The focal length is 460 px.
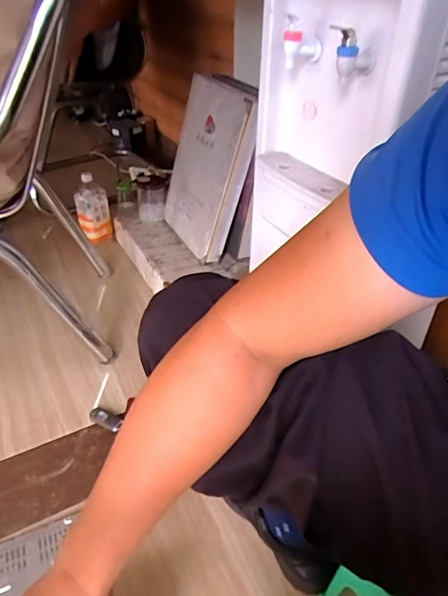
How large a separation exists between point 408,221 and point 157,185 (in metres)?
1.277

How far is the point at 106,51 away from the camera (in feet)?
5.778

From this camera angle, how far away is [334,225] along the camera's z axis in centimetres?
30.5

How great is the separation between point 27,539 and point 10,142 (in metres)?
0.635

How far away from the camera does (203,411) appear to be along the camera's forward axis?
14.16 inches

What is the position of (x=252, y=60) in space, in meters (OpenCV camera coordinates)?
(0.084, -0.696, 1.335)

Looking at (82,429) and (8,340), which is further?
(8,340)

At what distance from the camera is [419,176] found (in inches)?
9.98

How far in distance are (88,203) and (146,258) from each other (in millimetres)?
336

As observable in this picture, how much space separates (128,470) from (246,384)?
115mm

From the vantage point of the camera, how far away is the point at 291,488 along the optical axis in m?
0.436

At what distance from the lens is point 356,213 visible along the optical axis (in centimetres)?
28.5

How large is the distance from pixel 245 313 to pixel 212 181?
872 millimetres

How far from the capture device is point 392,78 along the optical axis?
21.19 inches

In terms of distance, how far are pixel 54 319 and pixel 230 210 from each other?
525 millimetres

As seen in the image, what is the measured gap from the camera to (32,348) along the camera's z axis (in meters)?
1.058

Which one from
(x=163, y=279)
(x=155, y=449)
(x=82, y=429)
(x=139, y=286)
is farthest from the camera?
(x=139, y=286)

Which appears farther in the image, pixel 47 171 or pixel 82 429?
pixel 47 171

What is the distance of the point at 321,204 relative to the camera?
698 millimetres

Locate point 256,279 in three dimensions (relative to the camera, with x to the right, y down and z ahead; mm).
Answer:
(26, -15, 362)

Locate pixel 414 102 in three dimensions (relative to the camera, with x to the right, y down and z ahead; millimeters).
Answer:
(228, -234, 544)

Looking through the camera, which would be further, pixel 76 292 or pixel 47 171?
pixel 47 171

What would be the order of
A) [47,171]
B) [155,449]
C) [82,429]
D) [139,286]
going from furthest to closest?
[47,171]
[139,286]
[82,429]
[155,449]
